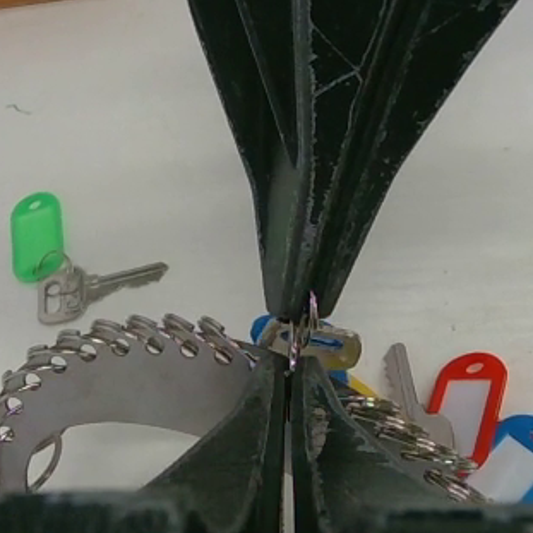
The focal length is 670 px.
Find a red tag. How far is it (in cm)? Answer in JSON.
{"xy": [470, 386], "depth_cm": 20.7}
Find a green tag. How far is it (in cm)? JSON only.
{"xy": [36, 216], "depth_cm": 28.2}
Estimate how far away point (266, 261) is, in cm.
14.3
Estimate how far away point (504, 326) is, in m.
0.224
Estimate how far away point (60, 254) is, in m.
0.270
